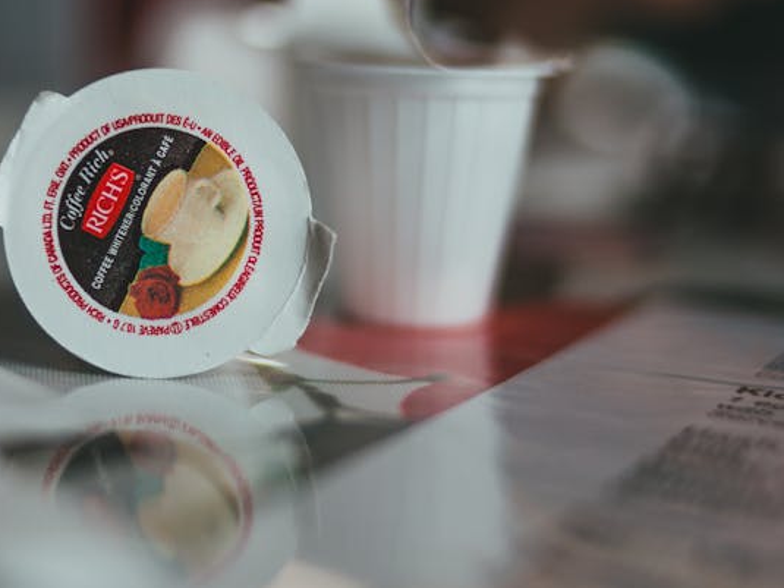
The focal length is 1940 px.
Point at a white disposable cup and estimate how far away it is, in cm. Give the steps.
Pixel: (415, 181)
Edge pixels: (402, 62), (431, 326)
Size in the image = √((431 - 402)² + (326 - 62)²) = 266 px
Real size ≈ 4.1 cm
Distance from the camera = focal length · real size / size in the image = 1940 · 4.1 / 266 = 29.9 cm
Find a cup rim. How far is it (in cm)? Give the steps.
Pixel: (424, 68)
Edge pixels: (292, 59), (561, 72)
Size in the image = √((561 - 292)² + (72 - 59)²) = 269 px
Real size ≈ 4.1 cm
Distance from the camera = focal length · real size / size in the image = 1940 · 4.1 / 269 = 29.6 cm
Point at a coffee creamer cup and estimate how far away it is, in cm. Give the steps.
Pixel: (158, 225)
Edge pixels: (6, 153), (312, 301)
Size in the image = √((312 - 6)² + (301 - 153)²) = 340 px
Real size ≈ 4.6 cm
Distance from the camera = focal length · real size / size in the image = 1940 · 4.6 / 340 = 26.2 cm
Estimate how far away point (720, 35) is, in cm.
61.0
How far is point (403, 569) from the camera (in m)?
0.21
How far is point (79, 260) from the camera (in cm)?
26.2
